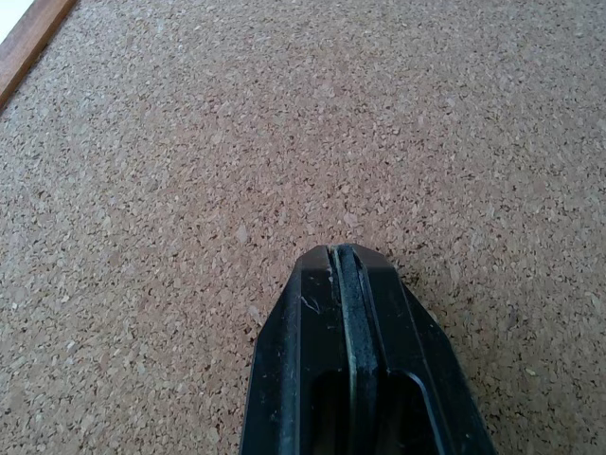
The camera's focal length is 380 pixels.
Operator: Of point 91,16 and point 291,231, which lies nearer to the camera? Tell me briefly.
Robot: Point 291,231 is closer to the camera.
Operator: What depth would a depth sensor at the camera report for point 341,22? (in centimeters) Tell me briefly.
Robot: Point 341,22 sits about 14.8cm away.
Operator: Which has the larger distance to the camera, point 427,358 or point 79,280? Tell me briefly.
Robot: Point 79,280 is further away.
Operator: How far does the camera sit from point 466,253? (in centimeters) Tell me briefly.
Robot: 10.4cm or so.
